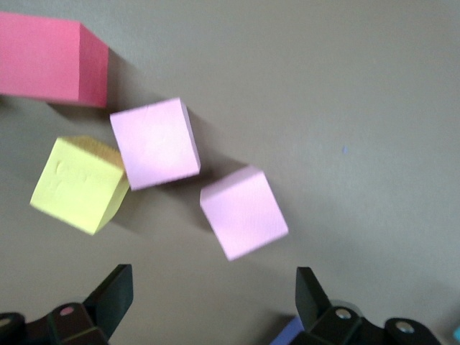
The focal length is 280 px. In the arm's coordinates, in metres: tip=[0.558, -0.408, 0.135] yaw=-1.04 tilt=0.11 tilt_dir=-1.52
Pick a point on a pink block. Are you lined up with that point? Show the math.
Pink block: at (238, 204)
Spot straight below the gripper: (212, 235)
Offset right in the picture ≈ 0.023 m
Offset up in the picture ≈ 0.028 m
Picture right, in the arm's axes = (cos(yaw), sin(yaw)) = (cos(-1.04), sin(-1.04)) = (0.506, -0.862)
Picture up, in the arm's axes = (-sin(yaw), cos(yaw)) = (0.862, 0.506)
Move = offset right × picture right + offset up × picture up = 0.023 × (0.506, -0.862) + 0.028 × (0.862, 0.506) = (0.036, -0.006) m
Target = tip + move = (0.558, -0.408) + (0.036, -0.006) = (0.594, -0.414) m
Distance to move = √(0.036² + (-0.006)²) = 0.036 m
Lined up (within 0.02 m)? 0.036 ≥ 0.02, so no
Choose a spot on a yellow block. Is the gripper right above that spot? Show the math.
Yellow block: at (82, 187)
Spot straight below the gripper: (212, 235)
Offset right in the picture ≈ -0.107 m
Offset up in the picture ≈ 0.045 m
Picture right, in the arm's axes = (cos(yaw), sin(yaw)) = (cos(-1.04), sin(-1.04)) = (0.506, -0.862)
Picture up, in the arm's axes = (-sin(yaw), cos(yaw)) = (0.862, 0.506)
Move = offset right × picture right + offset up × picture up = -0.107 × (0.506, -0.862) + 0.045 × (0.862, 0.506) = (-0.015, 0.115) m
Target = tip + move = (0.558, -0.408) + (-0.015, 0.115) = (0.543, -0.293) m
Distance to move = √((-0.015)² + 0.115²) = 0.116 m
Lined up (within 0.02 m)? 0.116 ≥ 0.02, so no
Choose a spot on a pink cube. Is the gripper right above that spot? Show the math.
Pink cube: at (154, 136)
Spot straight below the gripper: (212, 235)
Offset right in the picture ≈ -0.045 m
Offset up in the picture ≈ 0.087 m
Picture right, in the arm's axes = (cos(yaw), sin(yaw)) = (cos(-1.04), sin(-1.04)) = (0.506, -0.862)
Picture up, in the arm's axes = (-sin(yaw), cos(yaw)) = (0.862, 0.506)
Move = offset right × picture right + offset up × picture up = -0.045 × (0.506, -0.862) + 0.087 × (0.862, 0.506) = (0.052, 0.083) m
Target = tip + move = (0.558, -0.408) + (0.052, 0.083) = (0.610, -0.325) m
Distance to move = √(0.052² + 0.083²) = 0.098 m
Lined up (within 0.02 m)? 0.098 ≥ 0.02, so no
